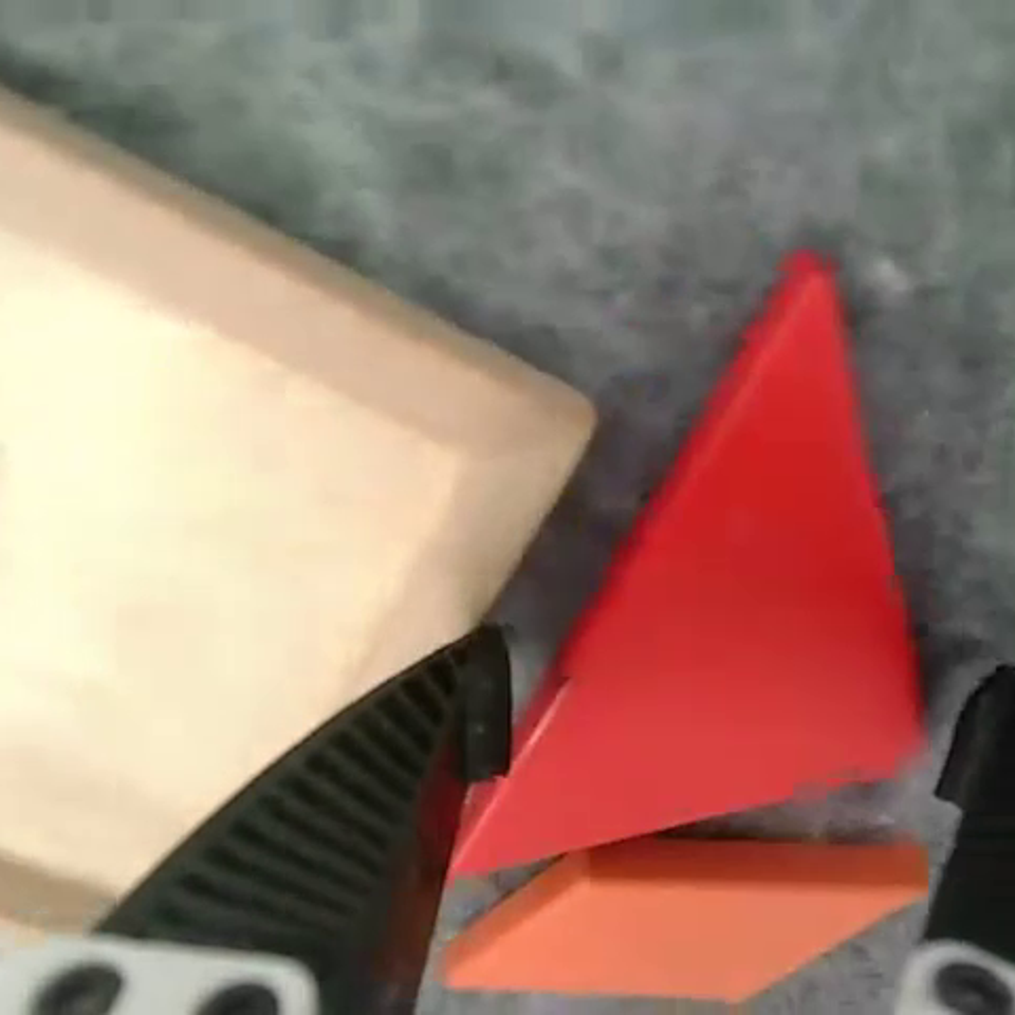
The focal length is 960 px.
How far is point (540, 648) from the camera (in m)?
0.129
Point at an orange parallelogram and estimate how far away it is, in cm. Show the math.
Location: (694, 931)
Edges: (482, 914), (871, 924)
Span in pixels = √((871 - 482)² + (924 - 914)²) = 389 px
True span ≈ 5.9 cm
Distance = focal length × true span / span in pixels = 960 × 5.9 / 389 = 14.6 cm
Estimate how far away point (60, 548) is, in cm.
12.3
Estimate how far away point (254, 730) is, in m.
0.135
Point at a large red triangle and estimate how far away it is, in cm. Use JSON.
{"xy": [758, 595], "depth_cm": 11.4}
